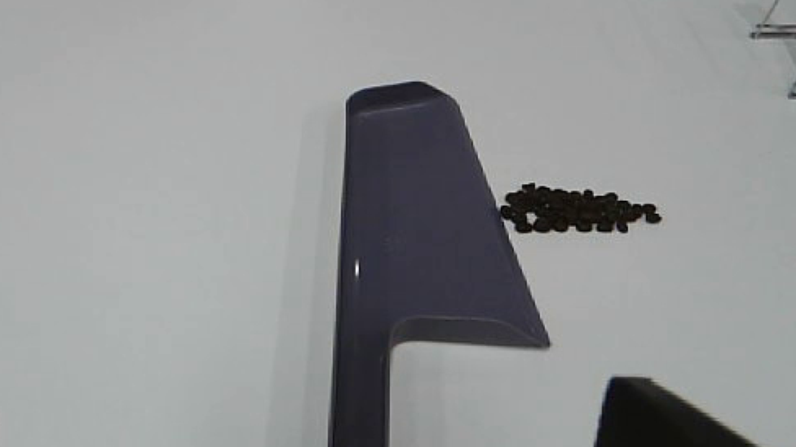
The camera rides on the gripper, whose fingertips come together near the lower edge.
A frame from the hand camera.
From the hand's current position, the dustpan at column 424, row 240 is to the right.
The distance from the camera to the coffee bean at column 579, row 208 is 50.4 centimeters.
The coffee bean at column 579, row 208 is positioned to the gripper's right.
